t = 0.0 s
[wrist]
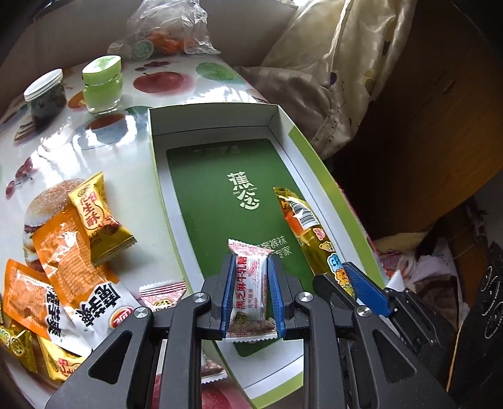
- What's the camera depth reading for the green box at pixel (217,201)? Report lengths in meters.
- 0.160m
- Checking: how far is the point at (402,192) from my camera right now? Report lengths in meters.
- 0.632m
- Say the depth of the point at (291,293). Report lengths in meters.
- 0.082m
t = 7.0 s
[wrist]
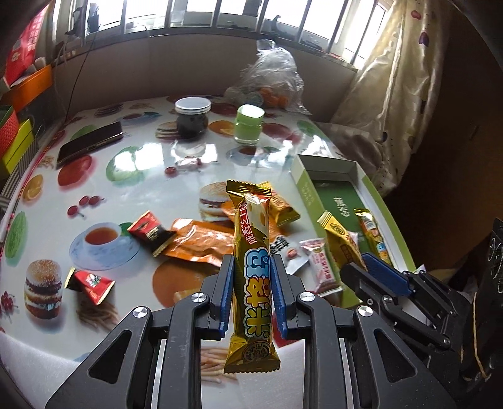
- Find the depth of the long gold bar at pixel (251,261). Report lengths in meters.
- 0.110m
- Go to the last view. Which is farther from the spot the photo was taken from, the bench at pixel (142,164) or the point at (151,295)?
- the bench at pixel (142,164)
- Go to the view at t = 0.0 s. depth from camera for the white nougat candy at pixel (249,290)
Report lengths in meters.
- 0.116m
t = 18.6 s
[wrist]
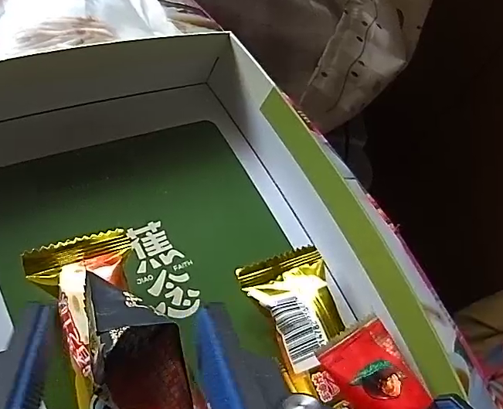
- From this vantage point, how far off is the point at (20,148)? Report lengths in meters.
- 0.173m
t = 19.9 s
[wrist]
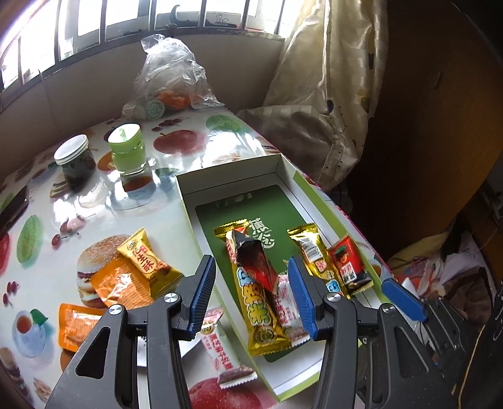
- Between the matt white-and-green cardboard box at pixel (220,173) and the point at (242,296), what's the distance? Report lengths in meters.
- 0.148m
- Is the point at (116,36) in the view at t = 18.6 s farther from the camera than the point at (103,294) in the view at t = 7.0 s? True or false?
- true
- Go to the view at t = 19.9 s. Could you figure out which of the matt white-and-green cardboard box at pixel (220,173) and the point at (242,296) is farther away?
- the matt white-and-green cardboard box at pixel (220,173)
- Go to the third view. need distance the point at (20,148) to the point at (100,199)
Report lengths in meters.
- 0.039m
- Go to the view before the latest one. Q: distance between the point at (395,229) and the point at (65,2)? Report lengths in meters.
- 0.224m
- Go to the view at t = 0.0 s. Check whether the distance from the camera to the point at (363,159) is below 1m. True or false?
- true
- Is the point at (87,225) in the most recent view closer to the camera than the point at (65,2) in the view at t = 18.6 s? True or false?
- true
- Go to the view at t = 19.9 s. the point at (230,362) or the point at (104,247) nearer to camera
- the point at (230,362)
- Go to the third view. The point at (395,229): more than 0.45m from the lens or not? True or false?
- false
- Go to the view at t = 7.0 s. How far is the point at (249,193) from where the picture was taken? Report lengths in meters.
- 0.136m
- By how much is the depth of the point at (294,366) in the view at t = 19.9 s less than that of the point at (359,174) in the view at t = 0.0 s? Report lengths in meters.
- 0.643m
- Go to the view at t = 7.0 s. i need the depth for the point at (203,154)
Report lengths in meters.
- 0.316m
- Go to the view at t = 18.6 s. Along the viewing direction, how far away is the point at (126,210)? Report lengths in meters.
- 0.181m
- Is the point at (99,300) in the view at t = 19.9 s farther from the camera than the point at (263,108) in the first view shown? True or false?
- false
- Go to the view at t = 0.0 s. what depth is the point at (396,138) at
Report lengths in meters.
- 0.576m
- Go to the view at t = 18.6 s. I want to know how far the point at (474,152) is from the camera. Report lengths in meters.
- 0.819m
